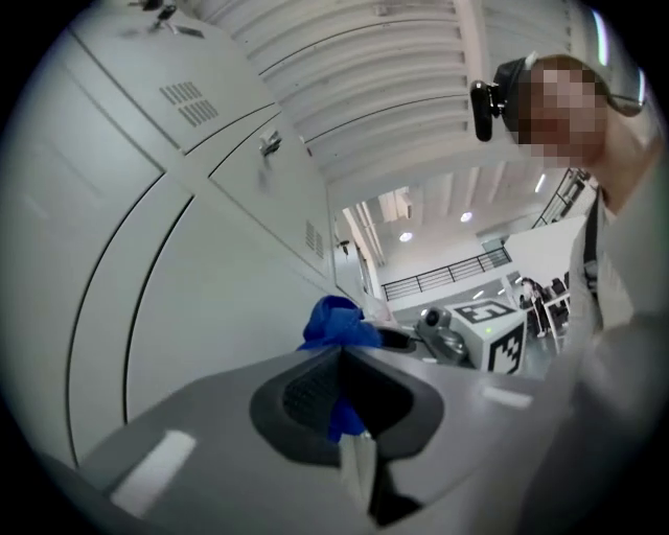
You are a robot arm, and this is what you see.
Question: camera to the surface at (341, 262) distance pls
Answer: 43.5 centimeters

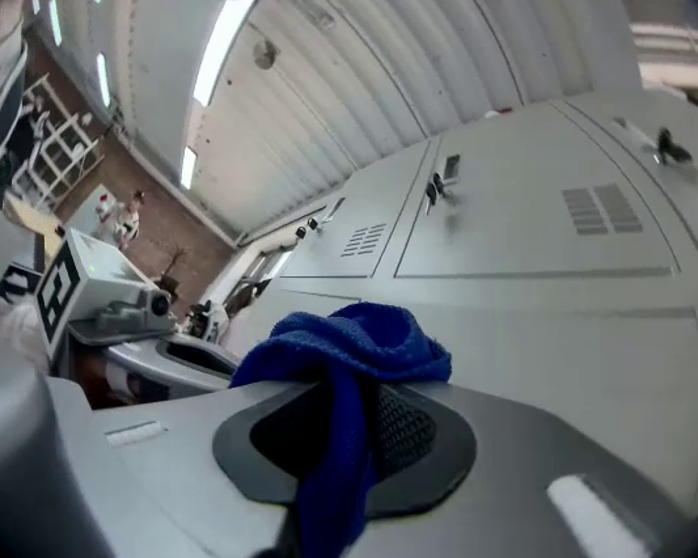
Question: camera to the surface at (256, 233) distance pls
Answer: 381.5 centimeters

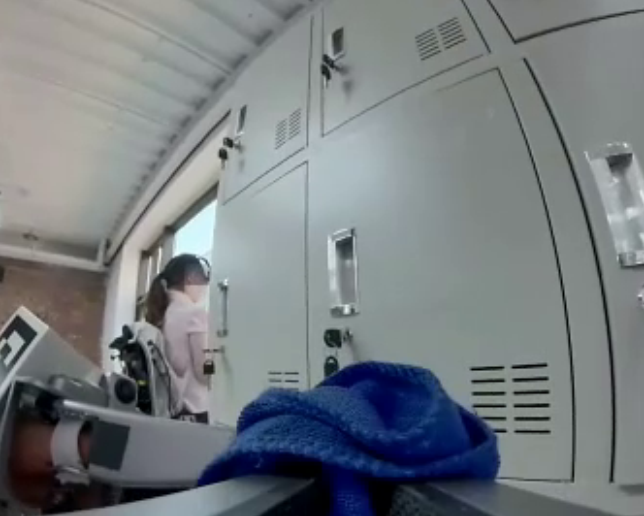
Question: camera to the surface at (338, 299) distance pls
Answer: 35.2 centimeters

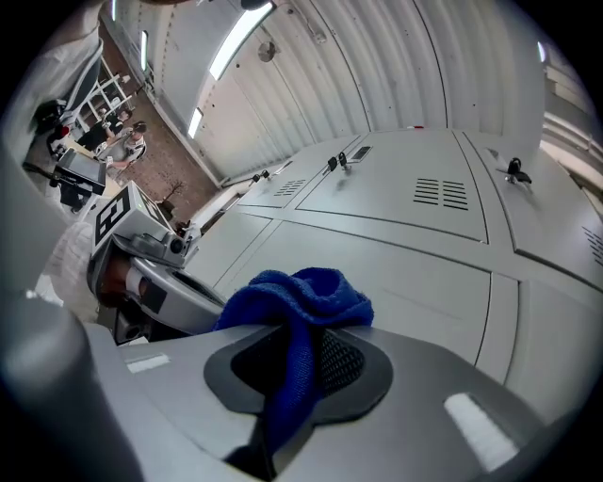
Question: camera to the surface at (252, 336) distance pls
Answer: 6.7 centimeters

